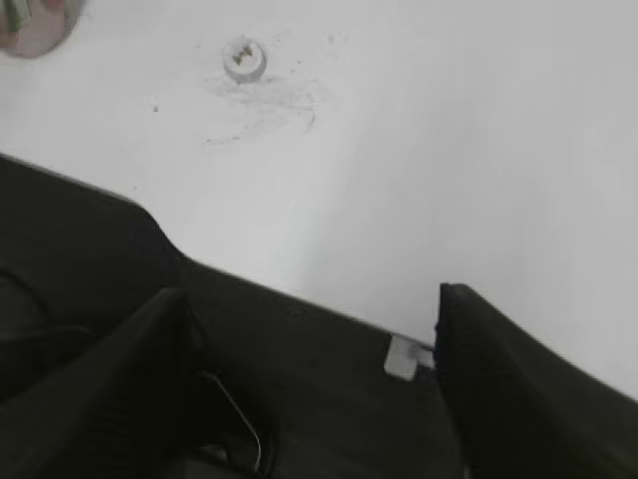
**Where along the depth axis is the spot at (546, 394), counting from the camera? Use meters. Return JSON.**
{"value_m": 0.074}

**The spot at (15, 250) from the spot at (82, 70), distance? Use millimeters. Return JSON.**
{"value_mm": 992}

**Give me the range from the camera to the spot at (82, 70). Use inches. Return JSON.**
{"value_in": 14.1}

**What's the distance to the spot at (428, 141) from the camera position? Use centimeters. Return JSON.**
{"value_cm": 35.5}

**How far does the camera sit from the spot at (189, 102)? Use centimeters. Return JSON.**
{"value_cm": 35.6}

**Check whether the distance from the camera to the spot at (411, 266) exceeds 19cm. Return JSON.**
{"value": true}

